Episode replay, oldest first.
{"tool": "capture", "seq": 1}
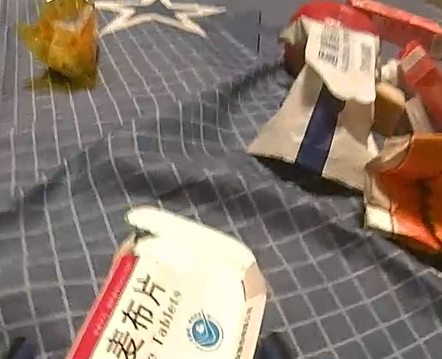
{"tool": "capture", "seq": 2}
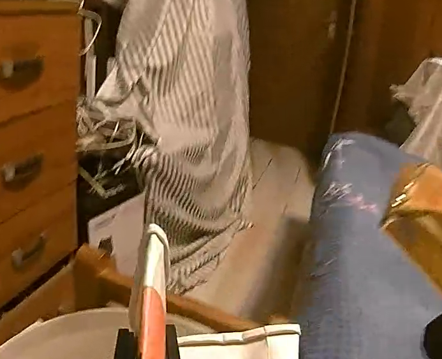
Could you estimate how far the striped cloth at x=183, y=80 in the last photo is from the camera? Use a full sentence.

Judging by eye, the striped cloth at x=183, y=80 in the last photo is 126.1 centimetres from the camera.

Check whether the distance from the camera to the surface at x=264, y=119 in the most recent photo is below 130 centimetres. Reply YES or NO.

NO

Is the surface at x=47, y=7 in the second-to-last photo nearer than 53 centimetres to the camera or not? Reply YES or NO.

YES

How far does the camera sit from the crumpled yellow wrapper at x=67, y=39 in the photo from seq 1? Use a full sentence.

The camera is separated from the crumpled yellow wrapper at x=67, y=39 in the photo from seq 1 by 24.4 centimetres.

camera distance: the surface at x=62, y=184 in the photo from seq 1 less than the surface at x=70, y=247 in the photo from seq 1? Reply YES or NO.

NO

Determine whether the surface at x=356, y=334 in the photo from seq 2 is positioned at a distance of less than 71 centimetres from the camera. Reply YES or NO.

YES

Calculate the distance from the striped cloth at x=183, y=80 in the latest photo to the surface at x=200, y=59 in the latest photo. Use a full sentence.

The direct distance between the striped cloth at x=183, y=80 in the latest photo and the surface at x=200, y=59 in the latest photo works out to 10.5 centimetres.

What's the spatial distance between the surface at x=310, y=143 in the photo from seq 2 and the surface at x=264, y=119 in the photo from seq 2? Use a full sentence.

As the crow flies, the surface at x=310, y=143 in the photo from seq 2 to the surface at x=264, y=119 in the photo from seq 2 is 36.5 centimetres.

